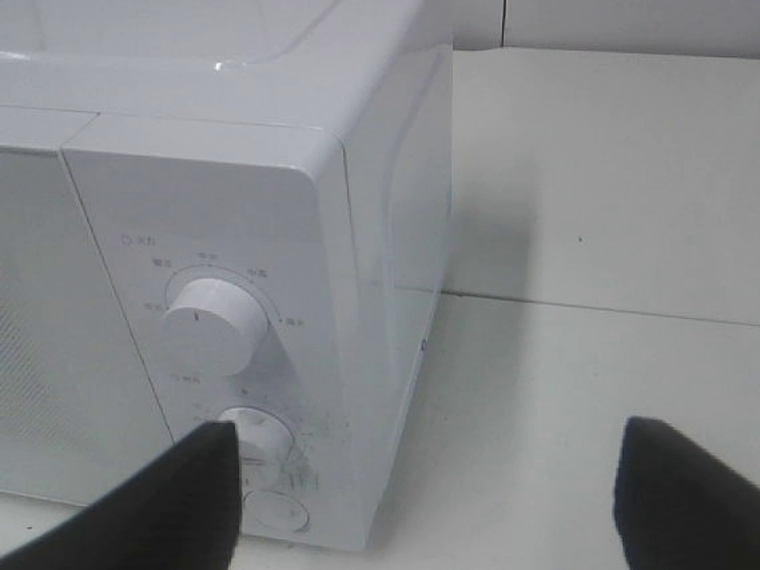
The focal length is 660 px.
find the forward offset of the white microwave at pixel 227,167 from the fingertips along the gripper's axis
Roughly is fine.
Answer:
Estimated 13 centimeters.
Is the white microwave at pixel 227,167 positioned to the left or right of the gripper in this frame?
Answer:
Looks like left.
